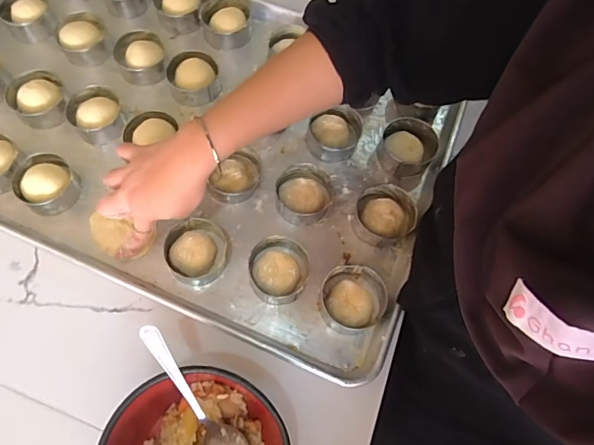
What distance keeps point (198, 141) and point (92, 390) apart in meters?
0.25

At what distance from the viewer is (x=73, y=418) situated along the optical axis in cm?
37.8

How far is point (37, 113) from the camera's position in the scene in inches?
18.26

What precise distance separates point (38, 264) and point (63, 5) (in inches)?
14.84

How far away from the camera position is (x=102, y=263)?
0.43m

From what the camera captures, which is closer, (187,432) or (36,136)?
(187,432)

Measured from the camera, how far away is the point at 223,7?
0.54 meters

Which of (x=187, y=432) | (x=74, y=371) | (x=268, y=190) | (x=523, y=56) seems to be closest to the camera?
(x=523, y=56)

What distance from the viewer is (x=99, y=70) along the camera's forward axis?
531 mm

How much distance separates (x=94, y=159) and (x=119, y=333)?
0.20 metres

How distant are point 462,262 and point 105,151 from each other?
1.346 ft

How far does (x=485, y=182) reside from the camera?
0.23 metres

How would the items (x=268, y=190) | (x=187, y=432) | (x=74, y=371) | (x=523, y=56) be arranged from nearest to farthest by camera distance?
1. (x=523, y=56)
2. (x=187, y=432)
3. (x=74, y=371)
4. (x=268, y=190)

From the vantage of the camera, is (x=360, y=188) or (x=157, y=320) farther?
(x=360, y=188)

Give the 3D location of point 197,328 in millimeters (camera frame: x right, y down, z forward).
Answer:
(-99, 105, 418)

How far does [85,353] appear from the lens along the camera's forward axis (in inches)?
15.88

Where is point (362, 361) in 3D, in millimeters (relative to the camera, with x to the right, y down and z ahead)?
(63, 133, 416)

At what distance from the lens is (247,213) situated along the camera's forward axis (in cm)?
47.0

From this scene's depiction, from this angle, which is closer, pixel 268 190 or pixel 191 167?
pixel 191 167

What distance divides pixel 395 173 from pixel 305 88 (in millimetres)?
179

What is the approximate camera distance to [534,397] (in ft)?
0.68

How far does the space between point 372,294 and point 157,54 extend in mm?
371

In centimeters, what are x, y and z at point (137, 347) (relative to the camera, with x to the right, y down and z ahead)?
(-15.6, 12.2, 40.9)
